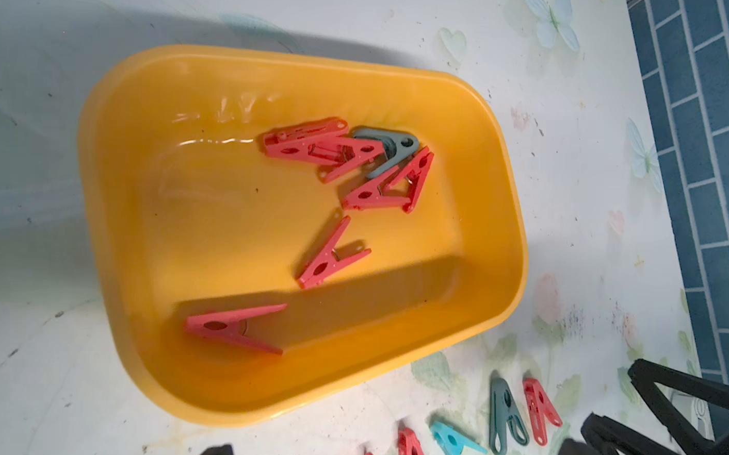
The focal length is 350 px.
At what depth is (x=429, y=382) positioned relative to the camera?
266mm

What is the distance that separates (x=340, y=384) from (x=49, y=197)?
0.173 meters

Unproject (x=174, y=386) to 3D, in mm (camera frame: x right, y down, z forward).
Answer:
(-78, 62, 149)

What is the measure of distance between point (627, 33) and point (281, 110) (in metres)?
0.581

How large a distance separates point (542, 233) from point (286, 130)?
27.7 centimetres

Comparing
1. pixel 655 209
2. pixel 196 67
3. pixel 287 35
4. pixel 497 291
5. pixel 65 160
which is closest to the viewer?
pixel 196 67

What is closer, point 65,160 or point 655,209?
point 65,160

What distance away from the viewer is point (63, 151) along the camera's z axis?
0.657ft

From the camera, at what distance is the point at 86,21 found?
8.52 inches

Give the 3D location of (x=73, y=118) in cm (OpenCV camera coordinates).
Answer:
(-15.4, -5.4, 20.5)

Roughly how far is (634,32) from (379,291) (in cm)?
65.7

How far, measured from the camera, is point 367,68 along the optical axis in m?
0.214

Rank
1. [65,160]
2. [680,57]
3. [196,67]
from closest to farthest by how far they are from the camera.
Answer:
[196,67]
[65,160]
[680,57]

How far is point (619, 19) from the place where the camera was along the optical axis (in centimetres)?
51.3

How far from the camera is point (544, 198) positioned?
1.204ft

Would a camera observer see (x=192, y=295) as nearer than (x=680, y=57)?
Yes

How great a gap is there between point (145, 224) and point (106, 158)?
0.177 ft

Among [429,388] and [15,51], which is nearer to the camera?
[15,51]

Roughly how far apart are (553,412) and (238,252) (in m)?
0.313

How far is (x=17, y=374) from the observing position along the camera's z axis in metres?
0.176

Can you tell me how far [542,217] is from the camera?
36.1 centimetres

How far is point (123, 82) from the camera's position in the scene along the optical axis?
159 millimetres

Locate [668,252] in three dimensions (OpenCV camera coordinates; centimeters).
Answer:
(45.6, 3.5, 47.5)
